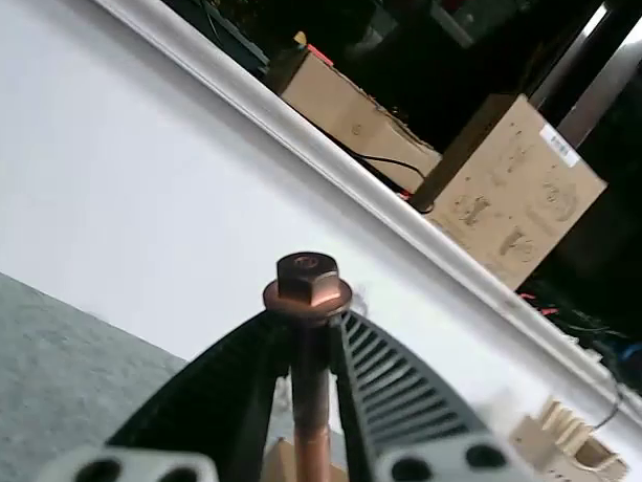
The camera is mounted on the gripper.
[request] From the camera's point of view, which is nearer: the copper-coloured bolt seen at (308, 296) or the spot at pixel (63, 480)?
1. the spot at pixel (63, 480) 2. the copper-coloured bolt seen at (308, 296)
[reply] 1
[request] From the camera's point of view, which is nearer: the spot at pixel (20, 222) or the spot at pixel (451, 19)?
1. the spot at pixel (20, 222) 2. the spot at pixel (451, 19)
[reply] 1
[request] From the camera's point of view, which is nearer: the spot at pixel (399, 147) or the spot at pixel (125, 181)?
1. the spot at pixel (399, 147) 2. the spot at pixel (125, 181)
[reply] 2
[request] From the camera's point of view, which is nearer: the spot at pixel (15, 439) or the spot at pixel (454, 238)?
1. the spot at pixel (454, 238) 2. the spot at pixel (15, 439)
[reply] 2
